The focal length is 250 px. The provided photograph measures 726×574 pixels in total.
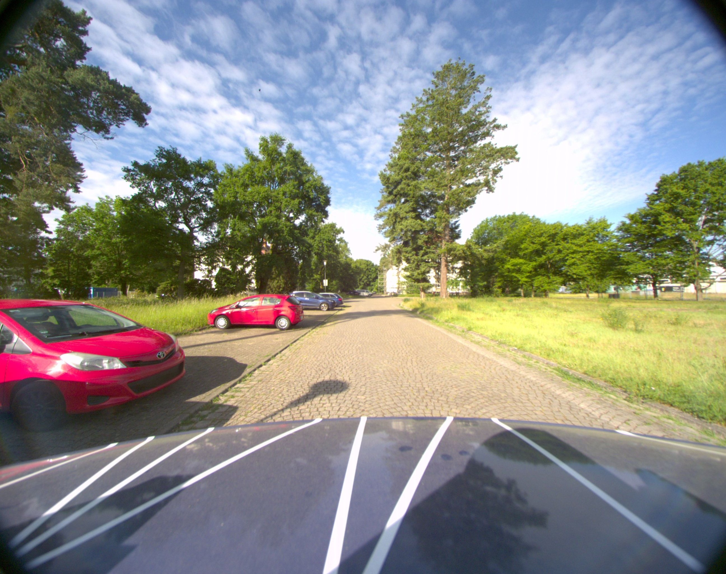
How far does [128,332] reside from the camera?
4.31 m

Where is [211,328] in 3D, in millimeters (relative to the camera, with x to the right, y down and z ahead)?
(-6368, 1628, 10620)

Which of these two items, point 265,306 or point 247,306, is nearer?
point 265,306

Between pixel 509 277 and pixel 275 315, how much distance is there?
1498 inches

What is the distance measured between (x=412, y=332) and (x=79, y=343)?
28.3 ft

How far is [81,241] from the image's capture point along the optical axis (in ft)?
125

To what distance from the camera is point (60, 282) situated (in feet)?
111

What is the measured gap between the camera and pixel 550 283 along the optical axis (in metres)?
34.4

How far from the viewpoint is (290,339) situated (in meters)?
9.22

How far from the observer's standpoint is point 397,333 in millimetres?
9712

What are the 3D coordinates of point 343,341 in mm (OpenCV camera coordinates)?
(-697, 1714, 8419)

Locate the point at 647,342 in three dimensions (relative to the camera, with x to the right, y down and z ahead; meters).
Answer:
(7.78, 1.45, 7.02)

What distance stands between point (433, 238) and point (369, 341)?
27.8 metres

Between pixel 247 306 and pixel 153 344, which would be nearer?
pixel 153 344

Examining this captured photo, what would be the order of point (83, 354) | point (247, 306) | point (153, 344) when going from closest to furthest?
1. point (83, 354)
2. point (153, 344)
3. point (247, 306)

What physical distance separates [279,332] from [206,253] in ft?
85.8

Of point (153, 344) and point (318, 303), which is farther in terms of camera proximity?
point (318, 303)

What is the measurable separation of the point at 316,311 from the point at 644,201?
104 feet

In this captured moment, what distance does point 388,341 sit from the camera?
8.17 meters

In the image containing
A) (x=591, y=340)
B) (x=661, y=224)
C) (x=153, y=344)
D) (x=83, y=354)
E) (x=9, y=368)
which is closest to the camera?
(x=9, y=368)

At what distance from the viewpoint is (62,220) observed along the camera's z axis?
3621 cm

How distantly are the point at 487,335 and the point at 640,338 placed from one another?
4298mm

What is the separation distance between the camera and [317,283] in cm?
7962
